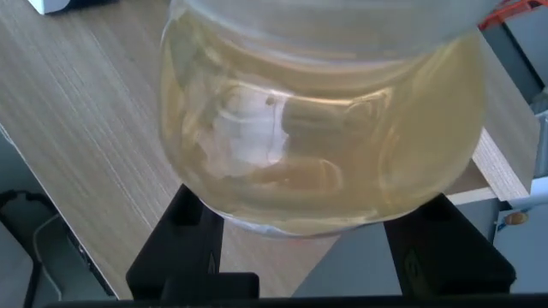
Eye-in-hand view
Query: Give the depth of point (132, 38) relative to the camera. Use meters.
Result: Approx. 0.404m.
Query: What's the z-distance of point (149, 14) from the camera (meters)?
Result: Approx. 0.434m.
Query: please estimate depth for point (119, 105)
Use meters.
Result: Approx. 0.363m.
Query: Could you check if point (151, 158) is closer to the camera than 0.2m? Answer yes or no.
Result: No.
Query: How far does point (109, 82) lie from the point of view of this shot (meters)?
Result: Approx. 0.365m.
Query: Give me the depth of point (154, 183). Use meters.
Result: Approx. 0.357m.
Query: How far is point (40, 221) located from point (109, 82) (meters)?
Result: Approx. 0.704m.
Query: In this picture, how far from the camera is point (40, 221) (meters)?
Result: Approx. 0.809m.
